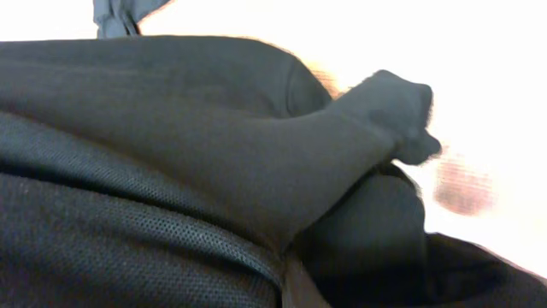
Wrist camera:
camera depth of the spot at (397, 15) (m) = 0.296
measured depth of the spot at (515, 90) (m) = 0.249
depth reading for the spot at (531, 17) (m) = 0.238
